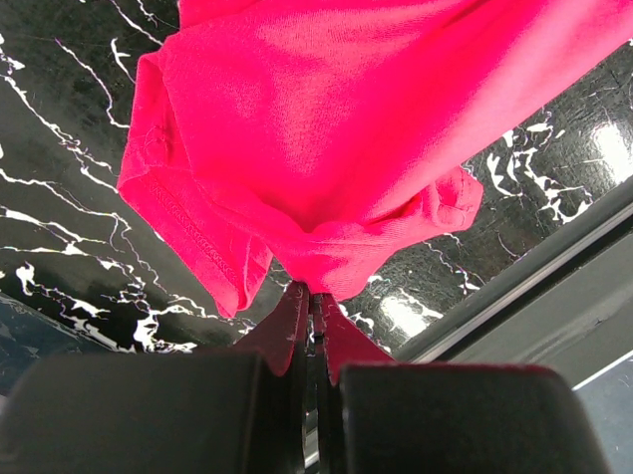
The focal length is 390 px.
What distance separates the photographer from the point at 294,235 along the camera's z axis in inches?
5.72

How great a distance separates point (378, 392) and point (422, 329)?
274 mm

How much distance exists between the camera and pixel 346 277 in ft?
0.471

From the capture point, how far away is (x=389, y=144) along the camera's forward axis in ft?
0.523

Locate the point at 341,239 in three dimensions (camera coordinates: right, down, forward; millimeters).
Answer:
(9, 1, 142)

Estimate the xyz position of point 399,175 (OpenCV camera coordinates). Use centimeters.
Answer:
(3.2, -2.4, 14.9)

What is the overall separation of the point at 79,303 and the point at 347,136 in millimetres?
203

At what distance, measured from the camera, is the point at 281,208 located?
0.540 ft

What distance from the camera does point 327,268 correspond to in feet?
0.462

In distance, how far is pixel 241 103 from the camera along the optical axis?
163mm

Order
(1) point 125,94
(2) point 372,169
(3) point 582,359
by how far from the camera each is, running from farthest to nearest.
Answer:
1. (3) point 582,359
2. (1) point 125,94
3. (2) point 372,169

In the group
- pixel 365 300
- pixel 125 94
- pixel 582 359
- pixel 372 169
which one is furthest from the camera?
pixel 582 359

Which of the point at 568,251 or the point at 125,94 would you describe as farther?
the point at 568,251

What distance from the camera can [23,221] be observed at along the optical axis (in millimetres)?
219

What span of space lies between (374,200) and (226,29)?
0.094 metres

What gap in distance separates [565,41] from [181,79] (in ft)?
0.544

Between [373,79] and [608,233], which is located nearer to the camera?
[373,79]

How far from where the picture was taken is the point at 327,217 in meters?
0.157

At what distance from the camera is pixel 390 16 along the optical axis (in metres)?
0.165

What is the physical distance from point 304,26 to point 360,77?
0.102 feet

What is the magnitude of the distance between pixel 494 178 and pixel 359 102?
0.125 meters

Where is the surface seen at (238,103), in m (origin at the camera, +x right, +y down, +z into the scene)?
(-0.033, -0.056, 0.164)

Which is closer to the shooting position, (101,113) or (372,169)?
(372,169)
